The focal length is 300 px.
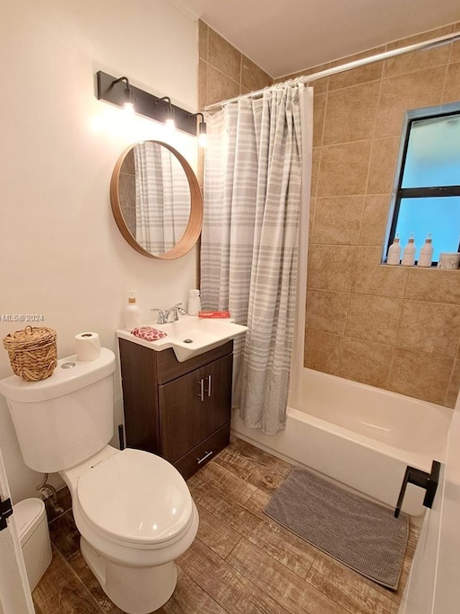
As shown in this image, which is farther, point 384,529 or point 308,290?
point 308,290

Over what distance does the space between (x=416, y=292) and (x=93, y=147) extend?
2089 millimetres

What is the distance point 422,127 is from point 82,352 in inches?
96.7

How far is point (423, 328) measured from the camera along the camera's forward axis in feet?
6.85

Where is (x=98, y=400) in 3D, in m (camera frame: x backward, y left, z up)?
(-1.29, 0.58, -0.42)

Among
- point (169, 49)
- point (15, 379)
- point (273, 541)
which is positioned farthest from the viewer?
point (169, 49)

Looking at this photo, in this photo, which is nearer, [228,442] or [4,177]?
[4,177]

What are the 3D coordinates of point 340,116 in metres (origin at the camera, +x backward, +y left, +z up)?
(-2.20, -0.75, 1.31)

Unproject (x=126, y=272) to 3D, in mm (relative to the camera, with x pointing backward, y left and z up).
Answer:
(-1635, 568, 185)

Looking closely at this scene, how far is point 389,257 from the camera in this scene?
217 centimetres

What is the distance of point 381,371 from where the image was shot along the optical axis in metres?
2.26

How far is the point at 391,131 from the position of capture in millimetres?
2060

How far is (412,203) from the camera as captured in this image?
2.16m

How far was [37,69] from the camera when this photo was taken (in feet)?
3.94

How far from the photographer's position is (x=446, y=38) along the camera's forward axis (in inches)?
50.0

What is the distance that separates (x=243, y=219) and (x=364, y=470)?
1.56m

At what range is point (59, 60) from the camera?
1.26 metres

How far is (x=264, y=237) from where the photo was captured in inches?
69.8

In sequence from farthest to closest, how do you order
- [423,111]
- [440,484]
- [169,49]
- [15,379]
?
[423,111] → [169,49] → [15,379] → [440,484]

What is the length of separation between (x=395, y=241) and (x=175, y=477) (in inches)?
79.0

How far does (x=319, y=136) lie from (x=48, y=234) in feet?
6.47

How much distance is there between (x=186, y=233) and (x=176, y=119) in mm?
620
